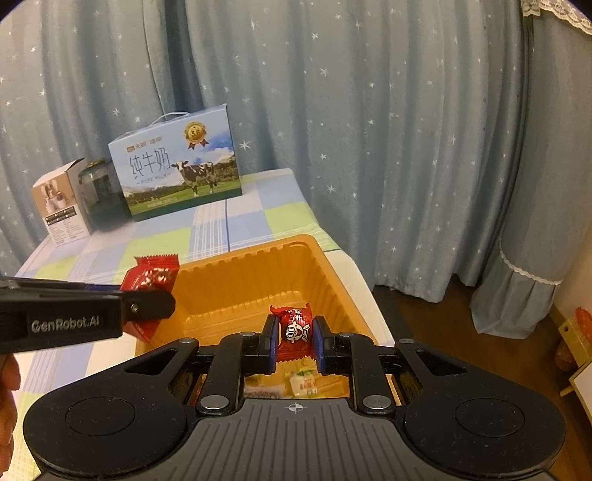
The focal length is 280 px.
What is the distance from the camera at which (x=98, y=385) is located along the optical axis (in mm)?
53

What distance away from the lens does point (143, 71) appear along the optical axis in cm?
50.3

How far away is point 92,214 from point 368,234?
37.24 inches

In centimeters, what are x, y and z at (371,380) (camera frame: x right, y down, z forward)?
(2.0, 3.3, 6.6)

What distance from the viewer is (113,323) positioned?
0.317 feet

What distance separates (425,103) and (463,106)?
5.40 inches

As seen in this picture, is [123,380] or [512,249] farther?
[512,249]

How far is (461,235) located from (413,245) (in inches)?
8.67

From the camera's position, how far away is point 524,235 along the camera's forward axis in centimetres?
77.5

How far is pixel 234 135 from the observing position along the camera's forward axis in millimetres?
709

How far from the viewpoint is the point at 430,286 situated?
1177 millimetres

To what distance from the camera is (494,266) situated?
0.977 meters

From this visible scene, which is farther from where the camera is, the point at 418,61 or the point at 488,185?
the point at 488,185

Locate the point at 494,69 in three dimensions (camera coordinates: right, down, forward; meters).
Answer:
(0.741, -0.695, 0.646)

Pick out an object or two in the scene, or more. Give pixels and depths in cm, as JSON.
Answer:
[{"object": "tray", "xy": [326, 274], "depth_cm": 28.7}, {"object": "small white box", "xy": [61, 204], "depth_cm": 49.2}]

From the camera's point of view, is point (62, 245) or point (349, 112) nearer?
point (62, 245)

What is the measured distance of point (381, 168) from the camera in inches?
36.24

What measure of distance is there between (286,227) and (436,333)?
0.993 metres
